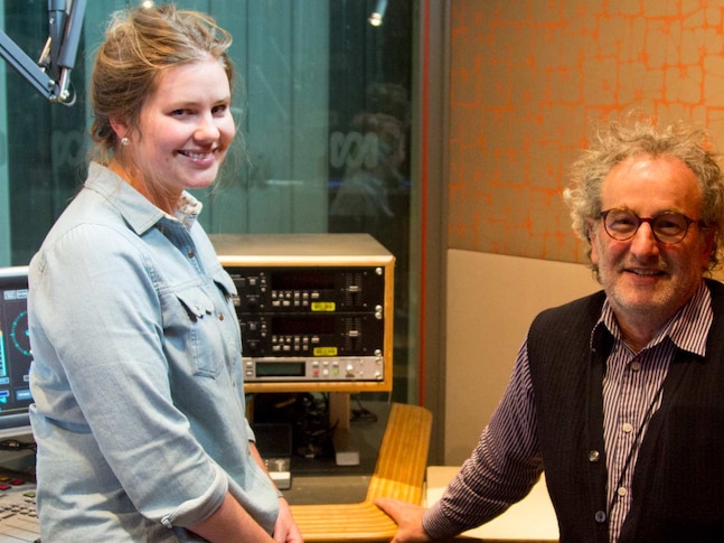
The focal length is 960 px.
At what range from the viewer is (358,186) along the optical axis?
318 cm

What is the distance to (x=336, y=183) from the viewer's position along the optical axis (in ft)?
10.4

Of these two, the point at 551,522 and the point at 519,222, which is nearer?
the point at 551,522

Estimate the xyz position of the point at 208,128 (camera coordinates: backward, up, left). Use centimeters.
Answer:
(-138, 21, 22)

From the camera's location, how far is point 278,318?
2.10 m

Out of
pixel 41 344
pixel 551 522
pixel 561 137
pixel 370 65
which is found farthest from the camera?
pixel 370 65

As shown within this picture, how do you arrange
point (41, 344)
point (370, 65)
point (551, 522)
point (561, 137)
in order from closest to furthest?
1. point (41, 344)
2. point (551, 522)
3. point (561, 137)
4. point (370, 65)

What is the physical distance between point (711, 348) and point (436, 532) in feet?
2.08

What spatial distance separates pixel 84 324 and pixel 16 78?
198 cm

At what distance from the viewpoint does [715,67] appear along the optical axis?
7.30ft

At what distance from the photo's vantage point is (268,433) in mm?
2260

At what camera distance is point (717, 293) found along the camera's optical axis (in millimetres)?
1470

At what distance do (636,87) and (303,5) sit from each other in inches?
46.1

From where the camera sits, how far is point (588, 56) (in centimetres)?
254

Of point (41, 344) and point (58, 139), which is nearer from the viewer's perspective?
point (41, 344)

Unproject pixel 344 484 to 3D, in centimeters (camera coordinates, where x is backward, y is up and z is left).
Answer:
(-205, -45, 4)

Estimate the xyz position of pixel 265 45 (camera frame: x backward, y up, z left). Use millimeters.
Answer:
(-3096, 727, 309)

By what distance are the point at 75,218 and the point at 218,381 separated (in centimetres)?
30

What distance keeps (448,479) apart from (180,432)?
44.4 inches

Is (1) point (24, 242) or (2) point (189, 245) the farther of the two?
(1) point (24, 242)

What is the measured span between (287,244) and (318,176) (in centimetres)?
84

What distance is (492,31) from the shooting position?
9.12ft

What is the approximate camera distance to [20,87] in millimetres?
2965
